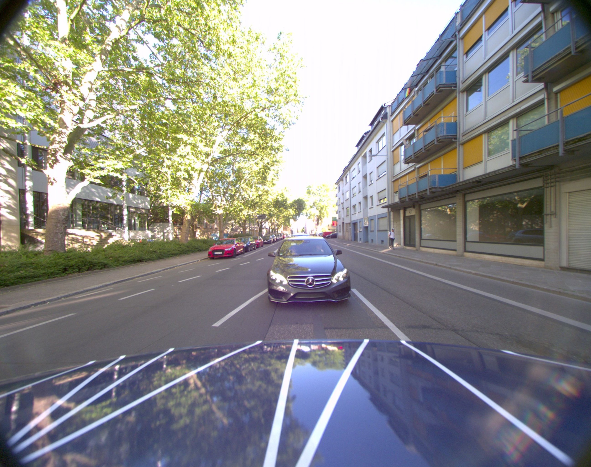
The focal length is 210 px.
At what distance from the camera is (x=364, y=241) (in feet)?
92.7

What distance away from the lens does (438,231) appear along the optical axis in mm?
14930

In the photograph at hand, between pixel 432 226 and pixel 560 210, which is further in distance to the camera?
pixel 432 226

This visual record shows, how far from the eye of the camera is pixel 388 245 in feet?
63.6

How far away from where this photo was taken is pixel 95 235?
673 inches

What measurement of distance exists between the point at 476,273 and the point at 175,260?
53.2ft

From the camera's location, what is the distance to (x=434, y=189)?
1121cm

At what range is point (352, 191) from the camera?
33.9 metres

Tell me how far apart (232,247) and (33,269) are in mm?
8765

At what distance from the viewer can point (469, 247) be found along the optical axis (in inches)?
422

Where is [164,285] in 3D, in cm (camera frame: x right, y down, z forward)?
(-468, 176, 738)

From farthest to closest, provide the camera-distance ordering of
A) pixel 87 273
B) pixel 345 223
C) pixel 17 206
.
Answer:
pixel 345 223
pixel 17 206
pixel 87 273

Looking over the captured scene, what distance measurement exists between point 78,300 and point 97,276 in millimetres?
3515

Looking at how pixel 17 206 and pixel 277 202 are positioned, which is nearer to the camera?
pixel 17 206

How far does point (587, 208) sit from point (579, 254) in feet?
4.59

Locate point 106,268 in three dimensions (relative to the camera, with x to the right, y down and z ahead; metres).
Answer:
(-8.65, 1.48, 9.42)

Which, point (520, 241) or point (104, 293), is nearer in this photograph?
point (104, 293)

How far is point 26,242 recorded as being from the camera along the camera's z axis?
13.3 meters

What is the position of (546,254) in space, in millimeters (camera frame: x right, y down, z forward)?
(8763, 666, 7288)

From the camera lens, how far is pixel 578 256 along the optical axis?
21.4 ft

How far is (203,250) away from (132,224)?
1746 cm

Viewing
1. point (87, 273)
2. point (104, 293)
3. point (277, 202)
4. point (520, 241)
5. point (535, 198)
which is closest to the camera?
point (104, 293)

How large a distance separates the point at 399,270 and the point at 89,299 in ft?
36.5
